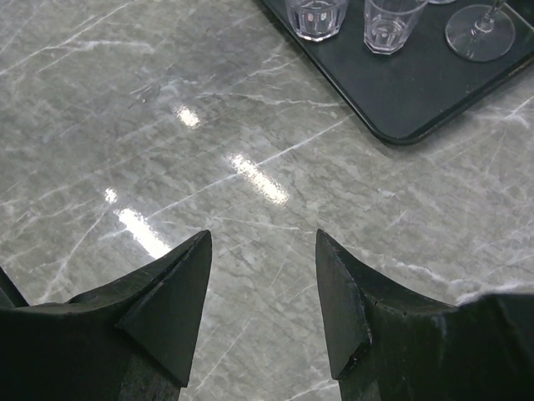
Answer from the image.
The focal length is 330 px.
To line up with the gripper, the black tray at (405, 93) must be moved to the left in this image.
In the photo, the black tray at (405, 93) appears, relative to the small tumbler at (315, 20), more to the right.
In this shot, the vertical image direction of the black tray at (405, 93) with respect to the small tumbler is down.
